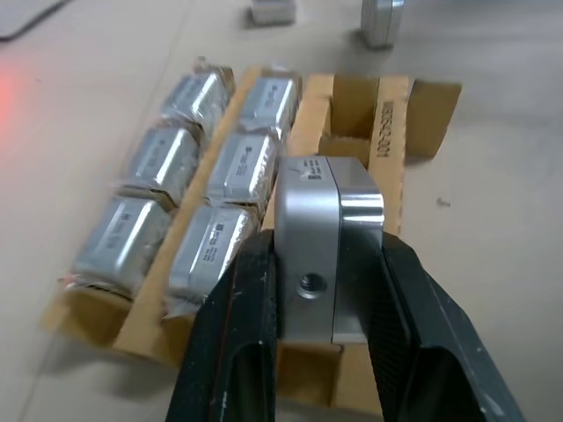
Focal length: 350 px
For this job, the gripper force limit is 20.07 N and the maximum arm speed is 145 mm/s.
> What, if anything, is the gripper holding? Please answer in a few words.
A silver metallic block with a round hole
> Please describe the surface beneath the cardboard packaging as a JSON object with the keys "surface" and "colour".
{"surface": "smooth, flat surface", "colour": "off-white"}
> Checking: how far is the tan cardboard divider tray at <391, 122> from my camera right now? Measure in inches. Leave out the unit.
7.4
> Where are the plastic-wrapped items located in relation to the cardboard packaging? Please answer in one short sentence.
The plastic-wrapped items are in the cardboard packaging.
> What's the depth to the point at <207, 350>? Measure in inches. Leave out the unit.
2.4
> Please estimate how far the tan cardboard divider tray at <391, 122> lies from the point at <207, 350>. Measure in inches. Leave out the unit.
6.4
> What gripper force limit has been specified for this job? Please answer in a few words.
20.07 N
